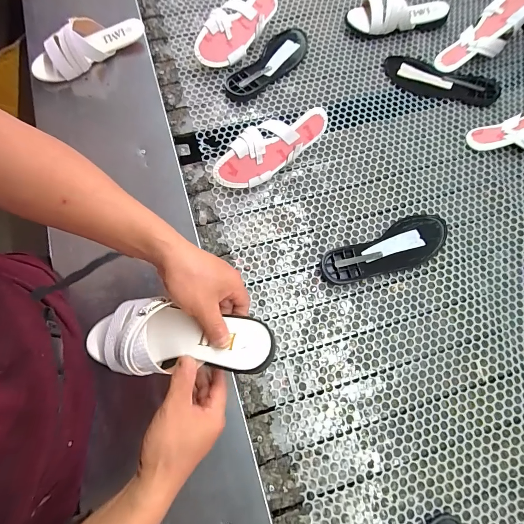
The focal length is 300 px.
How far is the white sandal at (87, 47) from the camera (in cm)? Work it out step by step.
Endpoints: (36, 78), (135, 18)
Physical span ≈ 22.7 cm
Apparent span = sqrt((135 - 36)^2 + (78 - 18)^2) = 116 px
Distance from the camera = focal length * physical span / apparent span = 300 * 22.7 / 116 = 58.7 cm
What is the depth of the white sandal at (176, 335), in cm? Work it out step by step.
Endpoints: (86, 338), (273, 334)
Physical span ≈ 21.7 cm
Apparent span = sqrt((273 - 86)^2 + (338 - 334)^2) = 187 px
Distance from the camera = focal length * physical span / apparent span = 300 * 21.7 / 187 = 34.8 cm
